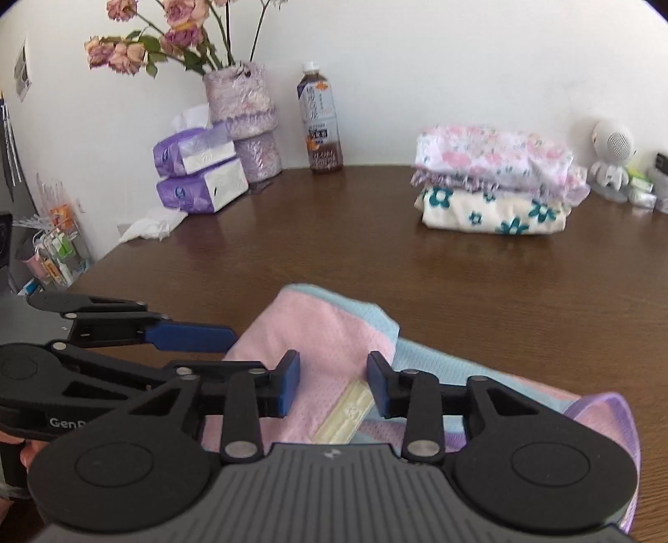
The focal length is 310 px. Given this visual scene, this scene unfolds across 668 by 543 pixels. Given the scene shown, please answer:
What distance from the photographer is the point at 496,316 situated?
0.211 m

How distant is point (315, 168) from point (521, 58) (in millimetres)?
434

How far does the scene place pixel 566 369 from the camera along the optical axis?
0.159m

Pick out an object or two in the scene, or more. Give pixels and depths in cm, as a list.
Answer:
- cream label (346, 412): 14.6 cm

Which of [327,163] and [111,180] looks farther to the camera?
[111,180]

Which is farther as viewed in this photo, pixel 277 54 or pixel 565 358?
pixel 277 54

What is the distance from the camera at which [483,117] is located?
0.440m

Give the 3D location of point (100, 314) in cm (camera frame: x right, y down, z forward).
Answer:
(-13.6, 1.9, 14.4)

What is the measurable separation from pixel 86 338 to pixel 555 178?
39.1cm

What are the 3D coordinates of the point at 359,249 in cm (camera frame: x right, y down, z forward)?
(2.6, -3.3, 31.6)

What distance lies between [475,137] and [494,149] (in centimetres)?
3.5

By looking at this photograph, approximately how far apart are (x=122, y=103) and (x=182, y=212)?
0.650 meters

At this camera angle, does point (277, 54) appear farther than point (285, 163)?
No

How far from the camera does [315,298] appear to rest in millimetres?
194

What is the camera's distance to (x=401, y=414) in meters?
0.089

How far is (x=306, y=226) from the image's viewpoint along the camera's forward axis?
14.97 inches

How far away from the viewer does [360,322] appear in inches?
7.02

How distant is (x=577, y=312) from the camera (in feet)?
0.637
